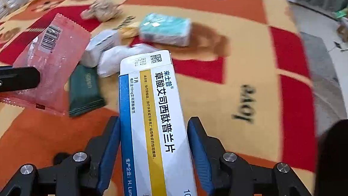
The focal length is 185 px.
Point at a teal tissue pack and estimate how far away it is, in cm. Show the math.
Position in the image: (166, 29)
Edges: (139, 26), (191, 33)
Size in the image = √((191 - 139)² + (33 - 26)²) = 52 px
True size ≈ 7.9 cm
Depth = focal length × true size / size in the image = 185 × 7.9 / 52 = 28.1 cm
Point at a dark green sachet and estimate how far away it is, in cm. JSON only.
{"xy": [85, 91], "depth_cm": 22.6}
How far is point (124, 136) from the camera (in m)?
0.107
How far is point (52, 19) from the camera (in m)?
0.435
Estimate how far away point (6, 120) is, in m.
0.216
